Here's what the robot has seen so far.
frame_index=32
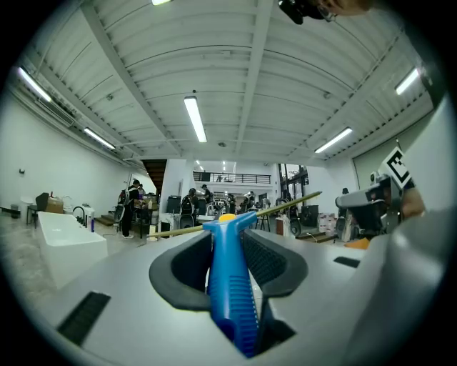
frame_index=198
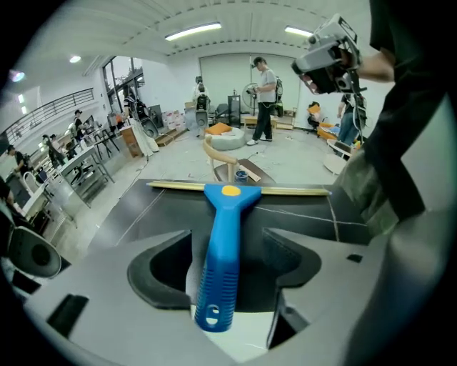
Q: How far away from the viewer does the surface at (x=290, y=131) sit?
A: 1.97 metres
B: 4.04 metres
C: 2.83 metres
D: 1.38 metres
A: C: 2.83 metres
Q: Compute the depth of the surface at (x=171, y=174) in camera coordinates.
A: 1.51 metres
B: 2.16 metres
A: A: 1.51 metres
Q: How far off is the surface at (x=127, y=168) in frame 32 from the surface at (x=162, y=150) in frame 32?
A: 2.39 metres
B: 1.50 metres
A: A: 2.39 metres
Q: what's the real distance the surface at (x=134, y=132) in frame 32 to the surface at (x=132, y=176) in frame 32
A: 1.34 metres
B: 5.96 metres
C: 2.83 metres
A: C: 2.83 metres
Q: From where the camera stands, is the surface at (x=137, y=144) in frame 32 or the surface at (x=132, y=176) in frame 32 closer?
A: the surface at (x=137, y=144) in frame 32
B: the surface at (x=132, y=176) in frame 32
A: A: the surface at (x=137, y=144) in frame 32
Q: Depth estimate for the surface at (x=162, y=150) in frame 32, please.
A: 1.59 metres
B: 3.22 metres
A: B: 3.22 metres
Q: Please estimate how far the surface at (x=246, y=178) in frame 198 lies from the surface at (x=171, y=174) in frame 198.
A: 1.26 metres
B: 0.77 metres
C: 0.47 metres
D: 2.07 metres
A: A: 1.26 metres
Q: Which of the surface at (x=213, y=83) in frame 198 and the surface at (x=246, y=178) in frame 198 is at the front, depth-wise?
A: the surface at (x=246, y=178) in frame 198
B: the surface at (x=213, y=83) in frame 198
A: A: the surface at (x=246, y=178) in frame 198
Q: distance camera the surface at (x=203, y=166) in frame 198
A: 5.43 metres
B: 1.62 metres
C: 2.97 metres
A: B: 1.62 metres
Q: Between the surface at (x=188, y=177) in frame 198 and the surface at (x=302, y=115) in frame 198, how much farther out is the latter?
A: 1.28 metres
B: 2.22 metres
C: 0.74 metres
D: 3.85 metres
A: A: 1.28 metres
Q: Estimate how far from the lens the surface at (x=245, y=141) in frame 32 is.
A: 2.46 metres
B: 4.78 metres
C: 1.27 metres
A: A: 2.46 metres
